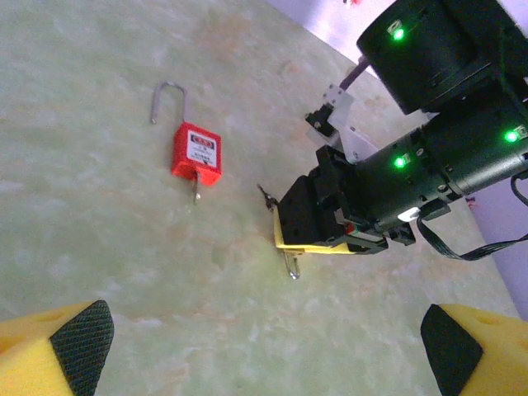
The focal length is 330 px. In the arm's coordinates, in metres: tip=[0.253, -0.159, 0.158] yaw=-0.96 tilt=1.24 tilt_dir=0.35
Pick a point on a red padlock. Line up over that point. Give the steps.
Red padlock: pixel (196, 153)
Going straight down, the gripper lands at: (118, 363)
Error right in the image ≈ 0.012 m
Error up in the image ≈ 0.157 m
Image right, in the arm's axes = (cos(yaw), sin(yaw)) = (cos(-0.96), sin(-0.96)) = (0.574, -0.819)
Image up, in the arm's axes = (-sin(yaw), cos(yaw)) = (0.819, 0.574)
Move = error right · image right + error up · image up = 0.012 · (0.574, -0.819) + 0.157 · (0.819, 0.574) = (0.135, 0.080) m
Target = tip + move = (0.253, -0.159) + (0.135, 0.080) = (0.388, -0.079) m
Length of the move = √(0.135² + 0.080²) = 0.157 m
Lined up before moving (within 0.02 m)? 0.157 ≥ 0.02, so no
